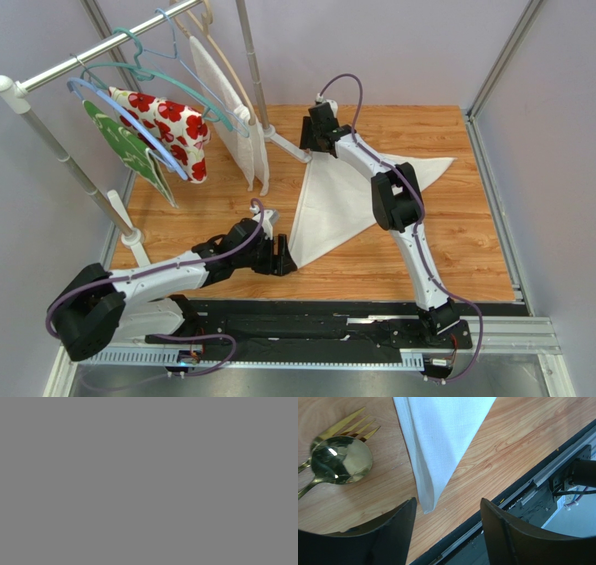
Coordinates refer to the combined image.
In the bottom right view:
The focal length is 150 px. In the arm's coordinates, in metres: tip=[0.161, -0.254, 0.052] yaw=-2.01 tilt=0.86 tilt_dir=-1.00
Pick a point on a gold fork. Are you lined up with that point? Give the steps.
Gold fork: at (336, 427)
Going straight down, the gripper lands at: (430, 492)
Error right in the picture ≈ -0.087 m
Error up in the picture ≈ 0.067 m
Picture right, in the arm's axes = (cos(yaw), sin(yaw)) = (cos(-2.01), sin(-2.01)) = (-0.425, -0.905)
Picture up, in the arm's axes = (-sin(yaw), cos(yaw)) = (0.905, -0.425)
Move = error right × picture right + error up × picture up = -0.087 × (-0.425, -0.905) + 0.067 × (0.905, -0.425) = (0.098, 0.050) m
Goal = tip + move = (0.161, -0.254) + (0.098, 0.050) = (0.259, -0.204) m
Length of the move = √(0.098² + 0.050²) = 0.110 m
Lined up (within 0.02 m)? 0.110 ≥ 0.02, so no
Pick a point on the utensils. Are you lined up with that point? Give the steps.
Utensils: at (336, 450)
Going straight down, the gripper lands at: (430, 492)
Error right in the picture ≈ -0.087 m
Error up in the picture ≈ 0.049 m
Picture right, in the arm's axes = (cos(yaw), sin(yaw)) = (cos(-2.01), sin(-2.01)) = (-0.425, -0.905)
Picture up, in the arm's axes = (-sin(yaw), cos(yaw)) = (0.905, -0.425)
Move = error right × picture right + error up × picture up = -0.087 × (-0.425, -0.905) + 0.049 × (0.905, -0.425) = (0.081, 0.058) m
Goal = tip + move = (0.161, -0.254) + (0.081, 0.058) = (0.242, -0.196) m
Length of the move = √(0.081² + 0.058²) = 0.100 m
Lined up (within 0.02 m)? 0.100 ≥ 0.02, so no
